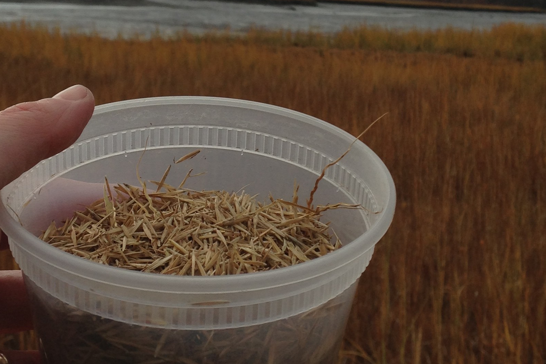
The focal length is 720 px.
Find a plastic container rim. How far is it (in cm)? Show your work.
Position in the image: (211, 280)
Endpoints: (6, 233), (392, 207)
Apparent span = √((392 - 6)² + (233 - 207)²) = 387 px
Real span ≈ 10.7 cm
Distance from the camera = focal length · real span / apparent span = 720 · 10.7 / 387 = 19.9 cm
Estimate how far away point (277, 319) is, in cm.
20.4
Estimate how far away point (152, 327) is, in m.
0.198
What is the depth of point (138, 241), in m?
0.248
